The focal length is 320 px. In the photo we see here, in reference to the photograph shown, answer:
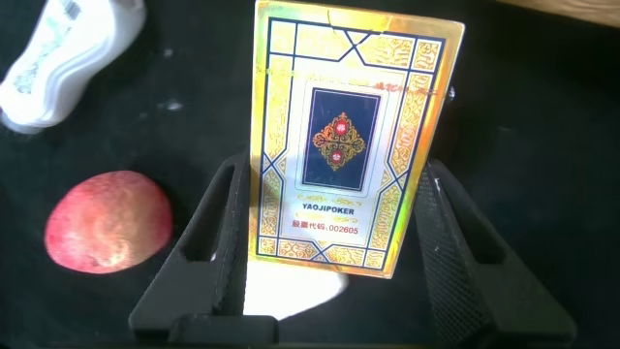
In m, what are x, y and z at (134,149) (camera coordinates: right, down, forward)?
(-0.134, -0.021, 0.241)

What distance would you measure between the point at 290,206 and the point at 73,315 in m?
0.332

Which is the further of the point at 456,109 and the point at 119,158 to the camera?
the point at 119,158

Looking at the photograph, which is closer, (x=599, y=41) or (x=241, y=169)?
(x=241, y=169)

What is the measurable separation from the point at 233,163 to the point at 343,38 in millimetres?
59

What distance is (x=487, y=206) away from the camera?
0.173 m

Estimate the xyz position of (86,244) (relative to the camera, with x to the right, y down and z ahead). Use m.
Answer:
(-0.134, 0.041, 0.189)

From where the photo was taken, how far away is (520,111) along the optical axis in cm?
15.7

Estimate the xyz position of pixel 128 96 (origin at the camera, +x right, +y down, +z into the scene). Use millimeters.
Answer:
(-132, -59, 230)

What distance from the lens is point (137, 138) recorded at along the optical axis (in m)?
0.237

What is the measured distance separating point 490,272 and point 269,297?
0.493 feet

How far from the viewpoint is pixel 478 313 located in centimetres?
7.8

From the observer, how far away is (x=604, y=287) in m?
0.165

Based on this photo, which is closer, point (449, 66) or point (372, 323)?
point (449, 66)

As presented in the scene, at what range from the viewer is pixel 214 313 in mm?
70

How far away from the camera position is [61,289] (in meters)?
0.316

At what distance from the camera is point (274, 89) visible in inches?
4.32

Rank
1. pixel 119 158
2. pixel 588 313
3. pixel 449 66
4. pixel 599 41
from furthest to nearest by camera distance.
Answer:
pixel 119 158 > pixel 588 313 > pixel 599 41 > pixel 449 66

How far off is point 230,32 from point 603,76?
19.5 cm

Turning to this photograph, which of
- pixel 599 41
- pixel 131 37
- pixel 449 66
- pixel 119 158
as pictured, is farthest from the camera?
pixel 119 158

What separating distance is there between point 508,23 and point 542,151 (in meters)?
0.065

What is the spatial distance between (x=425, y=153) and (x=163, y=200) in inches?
7.32

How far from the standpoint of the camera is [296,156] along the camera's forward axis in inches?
4.67
